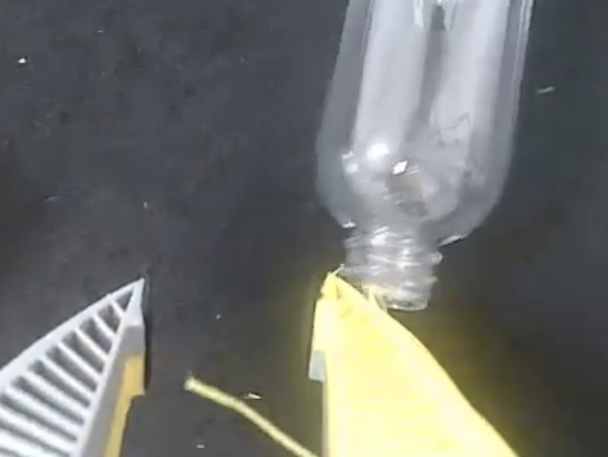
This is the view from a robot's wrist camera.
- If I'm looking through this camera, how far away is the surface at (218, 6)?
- 263 mm
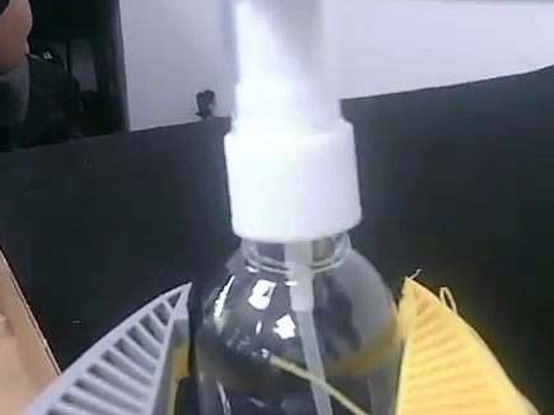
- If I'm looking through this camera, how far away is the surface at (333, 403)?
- 110 mm
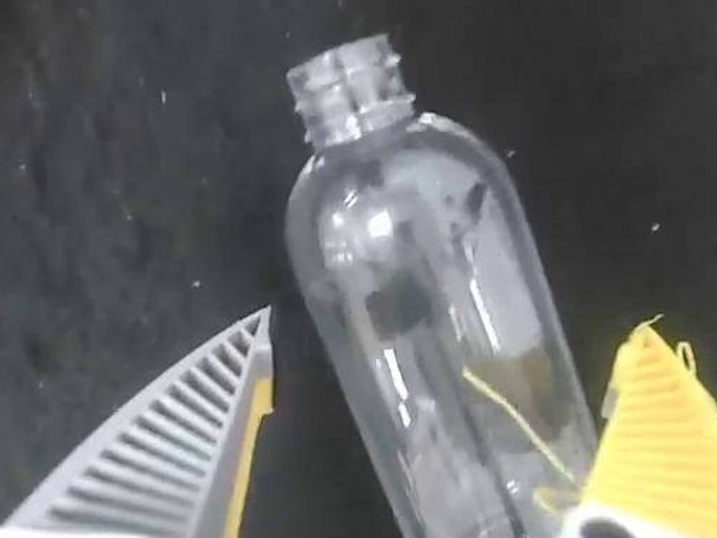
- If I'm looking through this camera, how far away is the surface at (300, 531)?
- 163 mm
